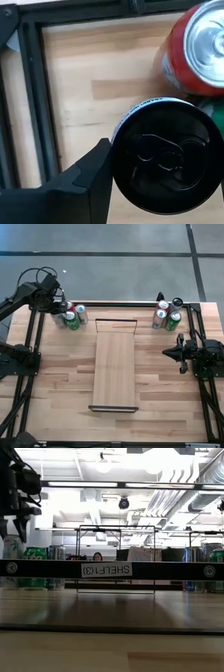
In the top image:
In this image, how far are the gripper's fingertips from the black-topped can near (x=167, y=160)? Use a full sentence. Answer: From the end effector fingertips to the black-topped can near (x=167, y=160) it is 1.7 centimetres.
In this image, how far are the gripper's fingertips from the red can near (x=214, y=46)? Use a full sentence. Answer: From the end effector fingertips to the red can near (x=214, y=46) it is 8.3 centimetres.
